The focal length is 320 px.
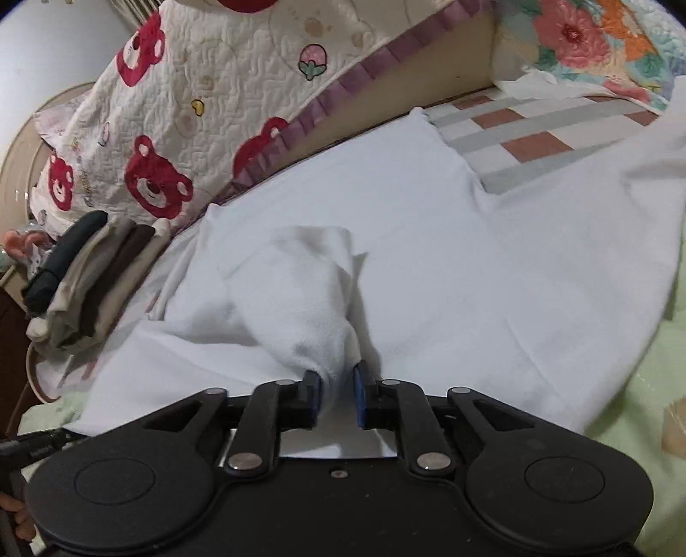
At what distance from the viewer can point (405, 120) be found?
1.617 feet

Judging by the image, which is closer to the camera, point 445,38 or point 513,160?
point 513,160

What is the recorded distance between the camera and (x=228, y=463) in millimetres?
55

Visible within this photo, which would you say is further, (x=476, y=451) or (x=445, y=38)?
(x=445, y=38)

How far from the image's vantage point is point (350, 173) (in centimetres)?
43.1

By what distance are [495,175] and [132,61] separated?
86.8 cm

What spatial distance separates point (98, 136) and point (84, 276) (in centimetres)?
47.3

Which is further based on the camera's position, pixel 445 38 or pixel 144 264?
pixel 144 264

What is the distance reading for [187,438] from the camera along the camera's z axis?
6.1 cm

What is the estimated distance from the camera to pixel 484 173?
0.949 feet

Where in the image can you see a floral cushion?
(600,43)

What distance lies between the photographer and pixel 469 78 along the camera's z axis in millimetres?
499

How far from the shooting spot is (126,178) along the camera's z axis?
0.731 meters

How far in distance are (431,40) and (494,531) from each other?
2.219ft

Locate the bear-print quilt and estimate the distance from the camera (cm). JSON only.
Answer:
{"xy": [172, 129], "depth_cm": 62.8}

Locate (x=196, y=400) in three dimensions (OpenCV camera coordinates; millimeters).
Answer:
(-41, 30, 83)

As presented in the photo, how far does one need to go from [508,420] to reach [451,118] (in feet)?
1.701

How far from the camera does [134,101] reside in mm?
580

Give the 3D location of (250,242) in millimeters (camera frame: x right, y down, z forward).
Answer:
(-121, -74, 429)
